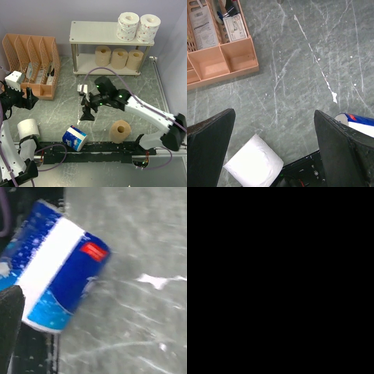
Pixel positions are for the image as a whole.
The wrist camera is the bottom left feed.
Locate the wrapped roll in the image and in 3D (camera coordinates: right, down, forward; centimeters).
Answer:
(45, 266), at (-4.7, -1.4, 27.7)

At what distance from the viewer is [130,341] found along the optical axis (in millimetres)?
354

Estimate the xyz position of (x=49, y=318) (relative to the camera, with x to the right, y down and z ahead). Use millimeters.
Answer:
(-44, 38, 289)

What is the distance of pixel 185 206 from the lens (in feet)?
1.164

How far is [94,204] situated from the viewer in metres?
0.385

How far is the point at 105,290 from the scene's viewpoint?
368mm

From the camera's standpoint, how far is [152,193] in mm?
367

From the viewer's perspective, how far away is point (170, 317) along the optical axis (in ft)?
1.133

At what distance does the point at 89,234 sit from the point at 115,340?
0.149 meters

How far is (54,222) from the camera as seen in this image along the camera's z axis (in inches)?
11.06

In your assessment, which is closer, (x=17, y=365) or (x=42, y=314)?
(x=42, y=314)

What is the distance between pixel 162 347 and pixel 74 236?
17.7cm

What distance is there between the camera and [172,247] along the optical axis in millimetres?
354

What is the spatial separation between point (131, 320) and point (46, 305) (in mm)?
124

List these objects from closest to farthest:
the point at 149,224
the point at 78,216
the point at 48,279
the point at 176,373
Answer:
1. the point at 48,279
2. the point at 176,373
3. the point at 149,224
4. the point at 78,216

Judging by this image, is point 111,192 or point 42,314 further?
point 111,192

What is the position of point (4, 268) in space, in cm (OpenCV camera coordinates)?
(-9.0, -1.3, 28.9)

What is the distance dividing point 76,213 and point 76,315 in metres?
0.142
